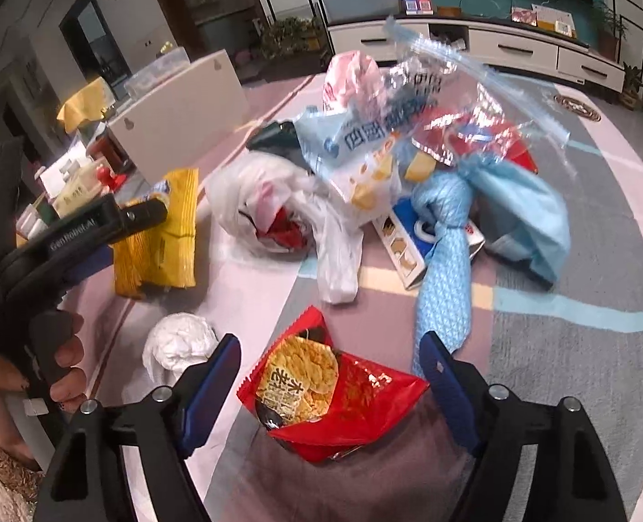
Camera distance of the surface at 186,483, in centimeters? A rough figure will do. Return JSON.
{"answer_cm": 4}

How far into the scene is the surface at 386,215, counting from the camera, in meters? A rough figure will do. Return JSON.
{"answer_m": 0.17}

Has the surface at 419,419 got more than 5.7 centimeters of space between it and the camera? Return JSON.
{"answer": true}

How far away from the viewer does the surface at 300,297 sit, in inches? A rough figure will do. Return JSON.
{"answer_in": 7}

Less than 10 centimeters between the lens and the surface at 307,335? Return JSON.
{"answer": false}

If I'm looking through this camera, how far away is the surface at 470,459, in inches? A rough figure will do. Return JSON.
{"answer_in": 4}

